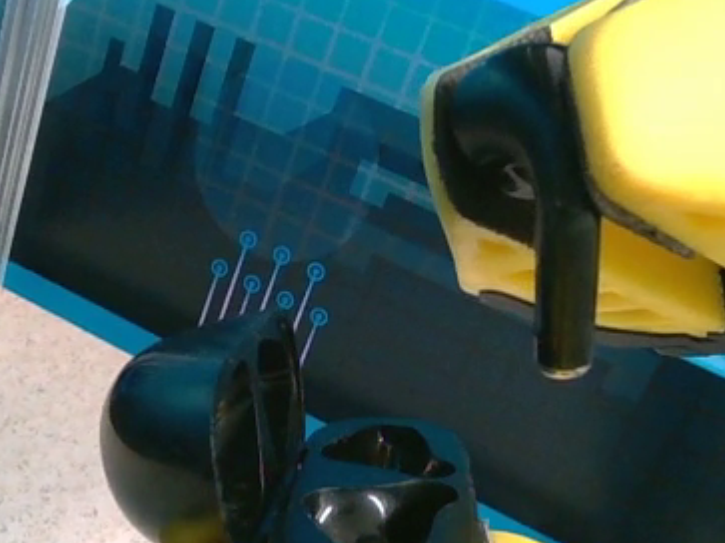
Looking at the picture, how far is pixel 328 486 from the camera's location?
0.259ft

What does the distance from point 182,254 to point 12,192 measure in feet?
0.64

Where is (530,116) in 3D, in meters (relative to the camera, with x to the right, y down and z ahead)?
(0.016, -0.015, 0.074)

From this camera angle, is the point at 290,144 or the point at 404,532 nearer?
the point at 404,532

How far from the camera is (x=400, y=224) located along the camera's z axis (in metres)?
0.70

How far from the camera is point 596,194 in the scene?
0.234 ft

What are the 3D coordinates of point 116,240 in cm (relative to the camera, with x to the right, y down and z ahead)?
(-25.0, -3.1, 79.2)

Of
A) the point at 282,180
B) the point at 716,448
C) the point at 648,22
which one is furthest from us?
the point at 282,180

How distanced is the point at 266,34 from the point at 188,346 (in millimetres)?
663

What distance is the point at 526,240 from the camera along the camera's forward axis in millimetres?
88

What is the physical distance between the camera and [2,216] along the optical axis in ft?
2.64

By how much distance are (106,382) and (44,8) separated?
0.36 m

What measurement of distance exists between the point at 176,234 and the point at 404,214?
233mm

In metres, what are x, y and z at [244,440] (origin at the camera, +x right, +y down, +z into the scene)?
(-0.012, 0.017, 0.076)

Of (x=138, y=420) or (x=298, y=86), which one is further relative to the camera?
(x=298, y=86)

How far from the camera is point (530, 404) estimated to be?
0.69 metres

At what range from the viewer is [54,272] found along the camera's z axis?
2.698 ft

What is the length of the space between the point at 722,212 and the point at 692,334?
0.194ft

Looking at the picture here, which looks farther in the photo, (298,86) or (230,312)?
(230,312)

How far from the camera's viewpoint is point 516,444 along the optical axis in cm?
70.2

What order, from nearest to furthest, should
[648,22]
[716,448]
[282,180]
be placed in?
[648,22]
[716,448]
[282,180]

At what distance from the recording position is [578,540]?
0.70 m

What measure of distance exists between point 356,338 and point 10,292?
34.0 cm
